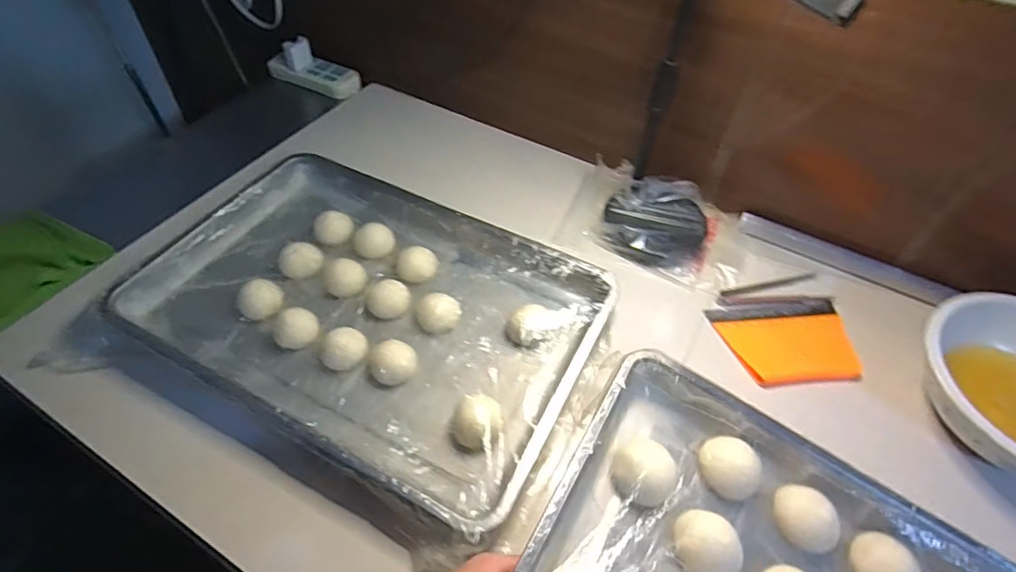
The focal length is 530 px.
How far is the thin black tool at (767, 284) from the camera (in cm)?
79.4
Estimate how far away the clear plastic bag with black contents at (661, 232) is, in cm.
84.8
